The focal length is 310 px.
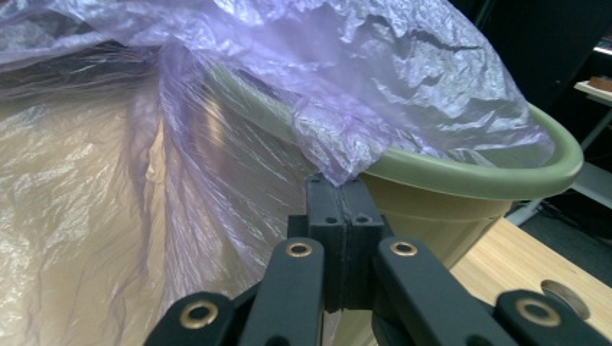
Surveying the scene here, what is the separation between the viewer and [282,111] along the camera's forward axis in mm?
103

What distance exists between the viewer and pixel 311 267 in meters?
0.062

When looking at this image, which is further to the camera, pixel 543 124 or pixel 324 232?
pixel 543 124

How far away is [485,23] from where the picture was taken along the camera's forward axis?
1.782m

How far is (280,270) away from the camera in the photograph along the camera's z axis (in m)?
0.062

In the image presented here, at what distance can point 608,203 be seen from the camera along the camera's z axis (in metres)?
1.495

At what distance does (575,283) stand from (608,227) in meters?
1.821

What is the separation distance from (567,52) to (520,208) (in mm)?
808

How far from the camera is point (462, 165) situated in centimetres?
9.8

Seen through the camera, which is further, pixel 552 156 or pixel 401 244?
pixel 552 156

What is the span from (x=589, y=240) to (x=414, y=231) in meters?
2.167

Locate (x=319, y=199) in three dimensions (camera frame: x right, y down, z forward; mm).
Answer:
(4, 7, 88)

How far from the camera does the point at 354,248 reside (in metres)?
0.077

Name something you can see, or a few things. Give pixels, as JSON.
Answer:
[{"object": "bag", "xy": [289, 92]}]

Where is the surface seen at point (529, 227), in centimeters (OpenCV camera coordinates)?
(119.0, 28.8, 165.7)

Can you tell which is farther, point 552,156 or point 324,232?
point 552,156

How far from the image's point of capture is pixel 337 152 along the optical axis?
97mm
